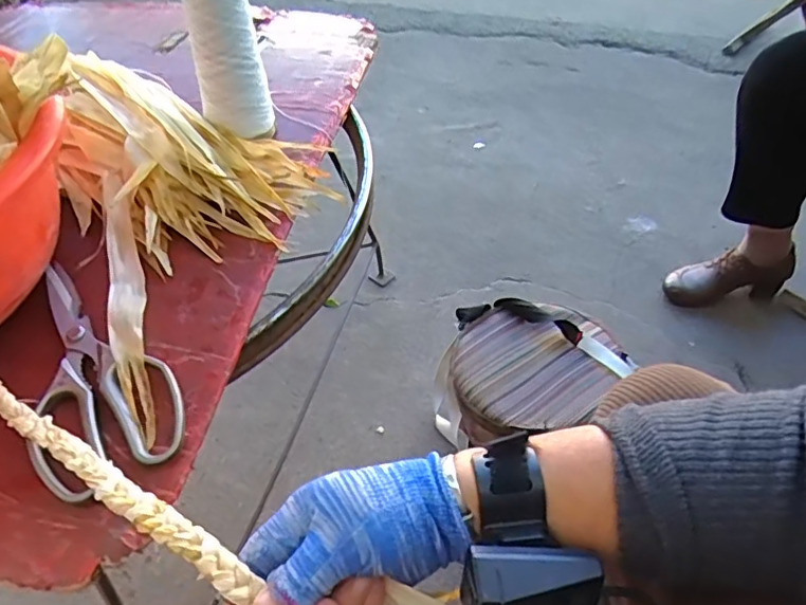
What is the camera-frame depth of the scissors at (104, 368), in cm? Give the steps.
Edge pixels: (74, 285), (53, 494)
Actual span parallel to the image plane ≈ 15.4 cm
Span in pixels = sqrt((74 - 53)^2 + (494 - 285)^2) = 210 px
Focal length ≈ 590 px
Depth = focal length * actual span / span in pixels = 590 * 15.4 / 210 = 43.3 cm
